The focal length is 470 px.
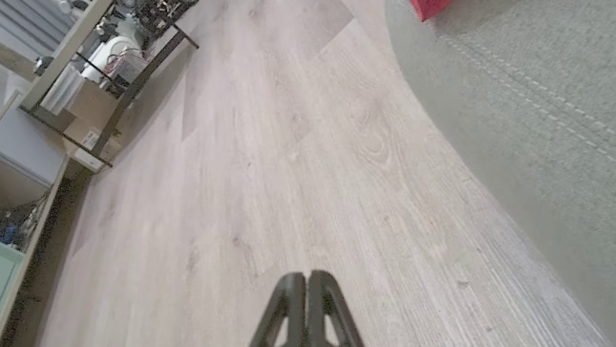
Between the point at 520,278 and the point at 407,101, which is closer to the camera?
the point at 520,278

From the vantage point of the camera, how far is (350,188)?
915 millimetres

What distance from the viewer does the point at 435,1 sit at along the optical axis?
0.340 metres

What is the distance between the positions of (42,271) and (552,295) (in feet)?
7.547

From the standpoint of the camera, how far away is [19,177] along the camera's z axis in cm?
217.7

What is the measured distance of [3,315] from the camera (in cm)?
162.8

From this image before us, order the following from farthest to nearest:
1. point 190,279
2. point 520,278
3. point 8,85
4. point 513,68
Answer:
point 8,85 → point 190,279 → point 520,278 → point 513,68

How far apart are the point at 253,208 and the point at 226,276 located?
177 millimetres

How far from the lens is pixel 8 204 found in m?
2.244

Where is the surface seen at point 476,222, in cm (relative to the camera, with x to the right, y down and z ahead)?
(23.7, 7.0, 67.3)

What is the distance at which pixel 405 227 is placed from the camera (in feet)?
2.488

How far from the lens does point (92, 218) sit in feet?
6.940

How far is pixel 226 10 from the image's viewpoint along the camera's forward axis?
2464 millimetres

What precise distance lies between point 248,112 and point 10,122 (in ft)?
4.740

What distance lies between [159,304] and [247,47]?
108.3 centimetres

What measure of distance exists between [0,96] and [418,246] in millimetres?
3019

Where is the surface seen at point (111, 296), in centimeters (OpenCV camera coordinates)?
(-61.6, 38.8, 146.4)

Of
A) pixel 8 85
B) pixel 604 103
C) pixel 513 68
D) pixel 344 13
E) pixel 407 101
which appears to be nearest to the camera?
pixel 604 103

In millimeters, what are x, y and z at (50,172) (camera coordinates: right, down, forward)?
(-1230, -2, 2267)

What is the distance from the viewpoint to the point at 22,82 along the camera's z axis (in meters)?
2.947

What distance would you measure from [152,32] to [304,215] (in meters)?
2.982

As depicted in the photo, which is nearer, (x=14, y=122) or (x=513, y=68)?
(x=513, y=68)

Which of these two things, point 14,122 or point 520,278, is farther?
point 14,122
